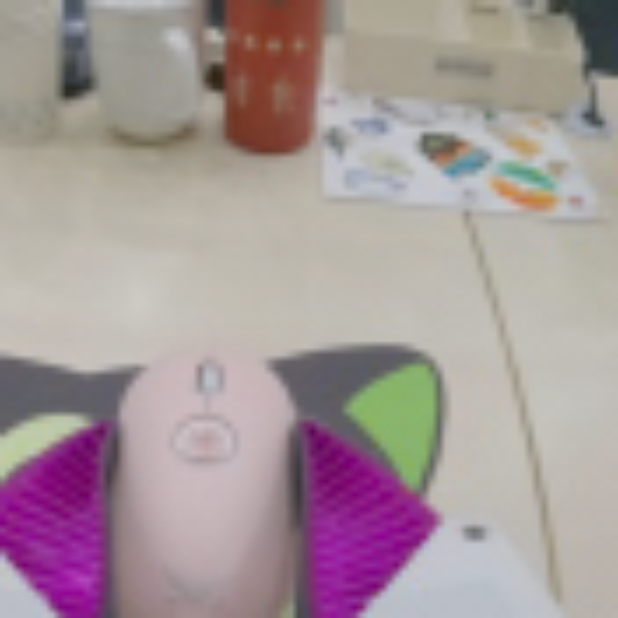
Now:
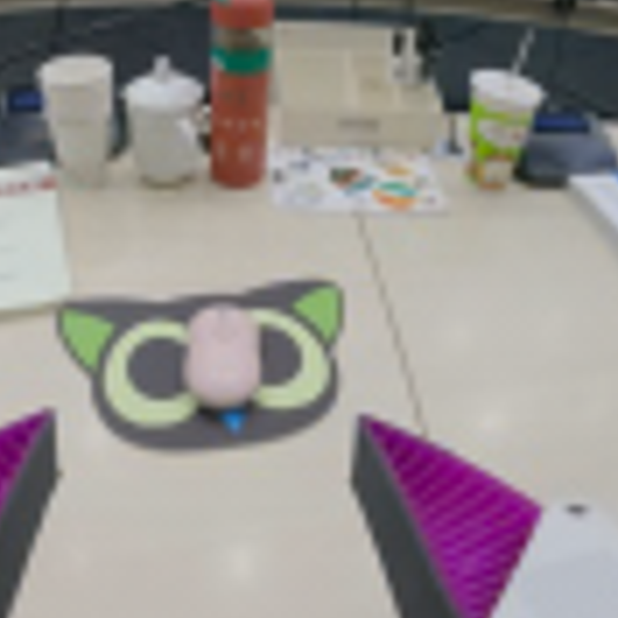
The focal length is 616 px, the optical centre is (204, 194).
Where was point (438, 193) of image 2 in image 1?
[586, 187]
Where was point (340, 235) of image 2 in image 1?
[440, 247]
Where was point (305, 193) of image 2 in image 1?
[380, 170]
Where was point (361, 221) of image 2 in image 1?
[473, 224]
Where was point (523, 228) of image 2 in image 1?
out of view
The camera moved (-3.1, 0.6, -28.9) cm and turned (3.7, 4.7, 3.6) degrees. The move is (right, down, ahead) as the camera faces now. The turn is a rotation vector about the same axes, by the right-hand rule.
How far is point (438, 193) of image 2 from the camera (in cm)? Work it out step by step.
In image 1: (586, 187)
Lens distortion: too large to triangulate
Depth ~ 70.1 cm
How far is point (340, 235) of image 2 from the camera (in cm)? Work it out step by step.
In image 1: (440, 247)
Lens distortion: too large to triangulate
Depth ~ 63.6 cm
